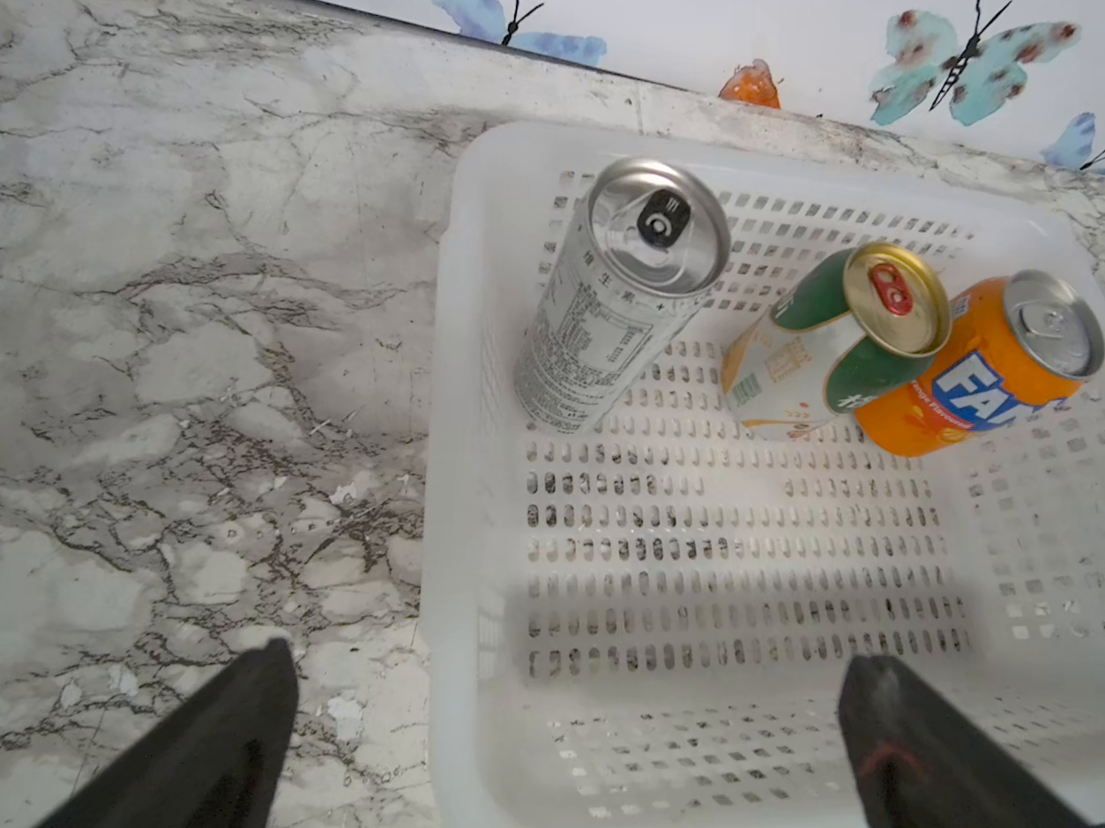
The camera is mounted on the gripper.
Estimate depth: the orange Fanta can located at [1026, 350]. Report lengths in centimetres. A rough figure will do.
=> About 26 cm from the camera.
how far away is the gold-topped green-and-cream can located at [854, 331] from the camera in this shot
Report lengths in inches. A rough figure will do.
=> That's 10 in.
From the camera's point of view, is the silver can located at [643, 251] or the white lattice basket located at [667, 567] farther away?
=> It's the white lattice basket.
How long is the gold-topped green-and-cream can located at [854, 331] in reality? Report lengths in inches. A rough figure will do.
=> My estimate is 5 in.
